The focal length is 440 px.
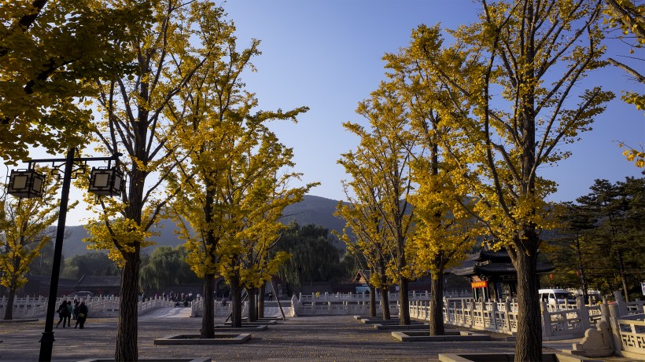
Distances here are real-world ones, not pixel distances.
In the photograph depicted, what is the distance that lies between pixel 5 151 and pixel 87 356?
9170 millimetres

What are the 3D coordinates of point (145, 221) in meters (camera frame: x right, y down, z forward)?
(-4.36, 0.99, 10.86)

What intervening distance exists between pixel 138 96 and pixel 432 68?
700cm

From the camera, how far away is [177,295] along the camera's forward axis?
198 feet

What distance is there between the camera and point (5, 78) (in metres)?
6.13

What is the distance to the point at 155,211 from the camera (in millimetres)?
11039

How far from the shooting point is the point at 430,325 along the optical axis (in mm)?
15977

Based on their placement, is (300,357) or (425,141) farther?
(425,141)

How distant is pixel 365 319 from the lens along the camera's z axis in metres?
27.1

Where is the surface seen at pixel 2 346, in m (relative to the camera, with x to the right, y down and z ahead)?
(-10.96, 5.69, 15.14)

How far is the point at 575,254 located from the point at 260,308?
31.3 metres

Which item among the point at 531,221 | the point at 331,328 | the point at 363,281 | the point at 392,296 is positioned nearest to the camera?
the point at 531,221

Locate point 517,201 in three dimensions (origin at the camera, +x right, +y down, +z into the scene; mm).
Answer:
(4014, 420, 9070)

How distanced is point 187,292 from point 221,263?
55.6 metres

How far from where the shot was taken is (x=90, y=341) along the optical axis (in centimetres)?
1736

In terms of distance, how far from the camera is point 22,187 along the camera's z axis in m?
8.71

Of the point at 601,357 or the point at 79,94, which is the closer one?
the point at 79,94

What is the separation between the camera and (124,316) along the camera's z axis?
995cm

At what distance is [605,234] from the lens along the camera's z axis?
36.9m

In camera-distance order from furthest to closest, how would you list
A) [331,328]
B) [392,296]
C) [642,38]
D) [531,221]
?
[392,296] > [331,328] > [531,221] > [642,38]

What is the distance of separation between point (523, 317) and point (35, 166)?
10.8m

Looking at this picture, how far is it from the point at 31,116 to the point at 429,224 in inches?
461

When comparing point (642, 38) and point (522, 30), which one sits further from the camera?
point (522, 30)
